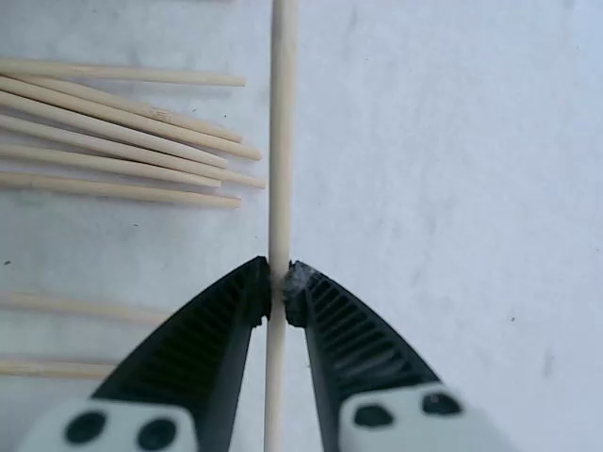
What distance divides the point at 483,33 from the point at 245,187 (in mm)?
177

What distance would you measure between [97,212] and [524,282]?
0.23m

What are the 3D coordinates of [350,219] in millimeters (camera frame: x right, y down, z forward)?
(28, 0, 221)

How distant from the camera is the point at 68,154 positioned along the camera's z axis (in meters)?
0.19

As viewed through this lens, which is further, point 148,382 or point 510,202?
point 510,202

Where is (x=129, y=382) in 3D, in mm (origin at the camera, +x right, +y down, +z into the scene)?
(-34, 33, 87)

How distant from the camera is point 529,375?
0.779ft

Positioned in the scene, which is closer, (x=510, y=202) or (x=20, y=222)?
(x=20, y=222)

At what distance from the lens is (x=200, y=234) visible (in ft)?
0.66

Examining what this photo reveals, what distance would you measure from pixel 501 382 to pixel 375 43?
19.8 centimetres

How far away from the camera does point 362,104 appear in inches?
9.13

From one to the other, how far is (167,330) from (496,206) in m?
0.21

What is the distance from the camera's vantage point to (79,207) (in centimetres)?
18.8

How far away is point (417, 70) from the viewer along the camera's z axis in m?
0.24

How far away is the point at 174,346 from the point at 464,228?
0.611 feet

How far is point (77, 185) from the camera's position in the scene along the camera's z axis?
0.617ft

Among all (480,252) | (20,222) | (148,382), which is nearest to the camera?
(148,382)

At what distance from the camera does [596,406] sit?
9.72 inches

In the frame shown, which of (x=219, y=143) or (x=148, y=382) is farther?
(x=219, y=143)

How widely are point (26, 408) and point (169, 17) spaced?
18.5 cm

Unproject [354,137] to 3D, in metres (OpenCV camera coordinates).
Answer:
(0.031, -0.044, 0.228)

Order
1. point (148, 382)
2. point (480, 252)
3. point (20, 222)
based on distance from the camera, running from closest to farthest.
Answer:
1. point (148, 382)
2. point (20, 222)
3. point (480, 252)

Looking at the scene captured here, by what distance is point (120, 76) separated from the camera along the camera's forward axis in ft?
0.66
